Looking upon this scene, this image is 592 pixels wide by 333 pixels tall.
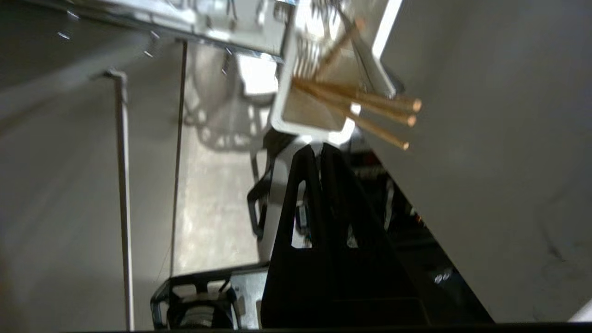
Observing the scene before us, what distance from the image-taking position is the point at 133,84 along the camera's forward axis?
18.35 inches

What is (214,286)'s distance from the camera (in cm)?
44.1

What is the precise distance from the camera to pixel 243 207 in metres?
1.077

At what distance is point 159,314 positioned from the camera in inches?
17.89

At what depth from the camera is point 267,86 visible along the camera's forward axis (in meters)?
0.867

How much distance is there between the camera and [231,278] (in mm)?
442

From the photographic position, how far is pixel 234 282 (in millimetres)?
441

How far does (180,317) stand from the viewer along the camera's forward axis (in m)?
0.426

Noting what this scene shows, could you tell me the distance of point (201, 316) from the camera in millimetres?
418
